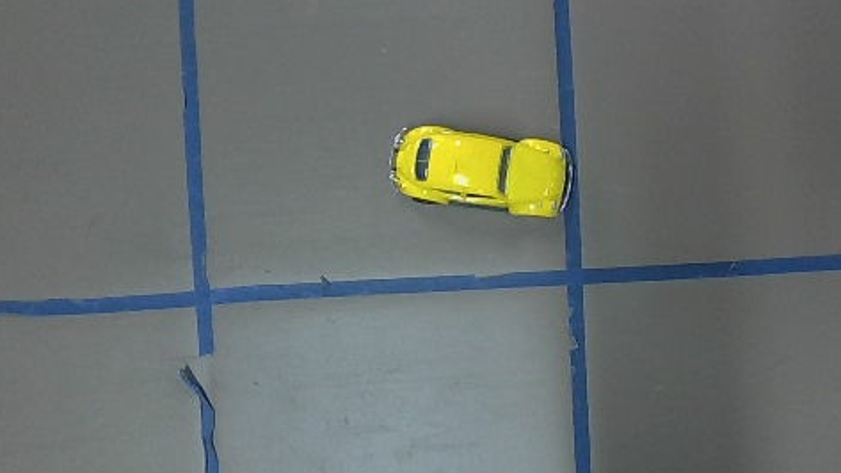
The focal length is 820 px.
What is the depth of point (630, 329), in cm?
53.0
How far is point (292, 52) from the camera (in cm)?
52.9
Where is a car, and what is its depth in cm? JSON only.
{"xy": [443, 166], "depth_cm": 49.7}
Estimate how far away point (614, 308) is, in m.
0.53
